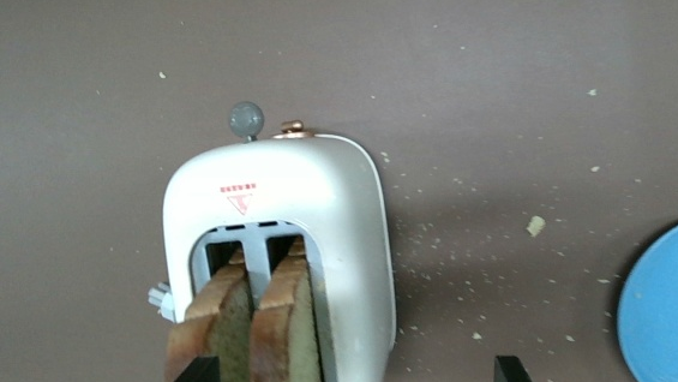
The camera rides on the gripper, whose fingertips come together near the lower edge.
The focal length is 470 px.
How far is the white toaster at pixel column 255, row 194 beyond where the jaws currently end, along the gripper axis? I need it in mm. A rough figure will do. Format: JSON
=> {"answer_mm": 131}
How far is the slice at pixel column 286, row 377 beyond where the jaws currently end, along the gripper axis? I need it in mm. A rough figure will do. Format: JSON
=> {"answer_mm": 62}
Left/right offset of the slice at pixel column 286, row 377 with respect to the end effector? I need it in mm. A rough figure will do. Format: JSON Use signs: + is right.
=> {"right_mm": -40}
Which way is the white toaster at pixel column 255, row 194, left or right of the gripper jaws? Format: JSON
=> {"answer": "left"}
